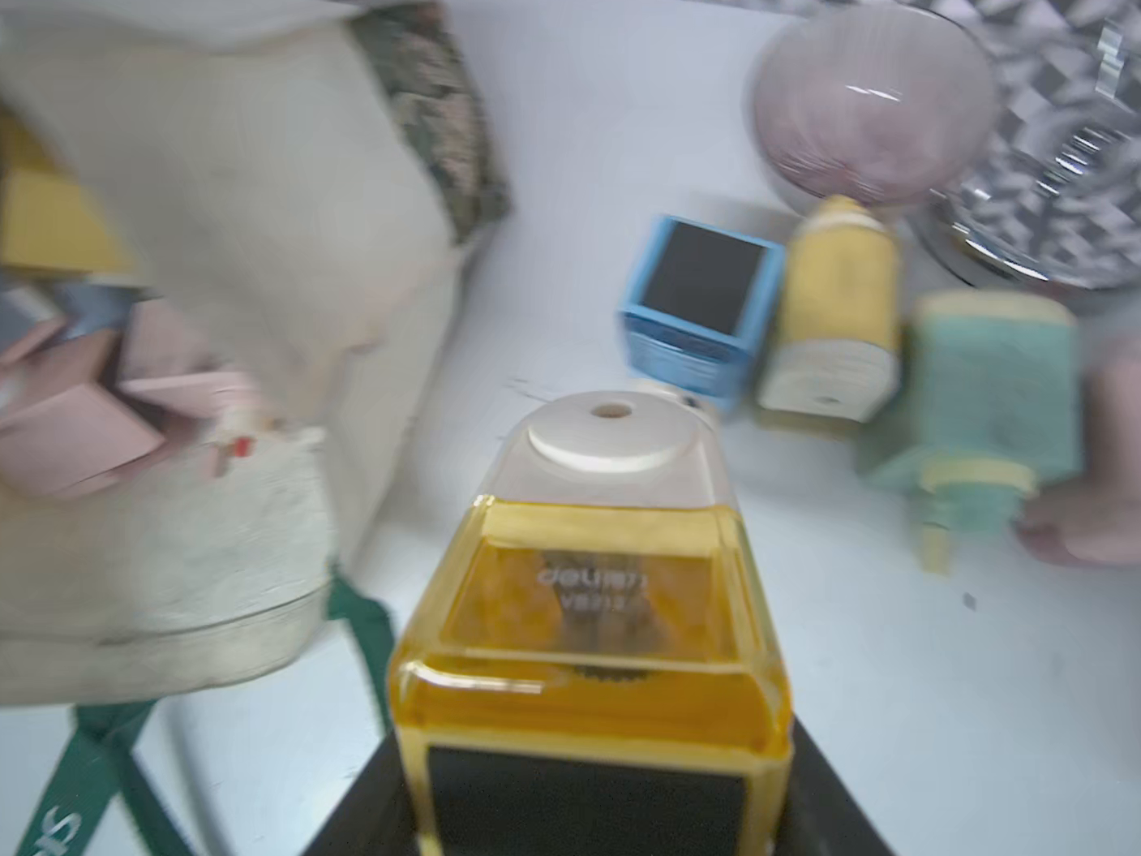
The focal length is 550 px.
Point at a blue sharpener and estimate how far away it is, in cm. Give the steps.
Position in the image: (702, 302)
Opposite edges: (629, 289), (768, 332)
Size in pixels = √((768 - 629)² + (332 - 289)²) = 145 px
Physical size ≈ 5.7 cm
Depth = focal length · physical size / size in pixels = 550 · 5.7 / 145 = 21.6 cm
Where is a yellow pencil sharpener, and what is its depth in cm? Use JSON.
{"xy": [594, 614], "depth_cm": 6.7}
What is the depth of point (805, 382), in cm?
21.7
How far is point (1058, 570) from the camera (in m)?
0.246
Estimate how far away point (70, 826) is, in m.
0.278
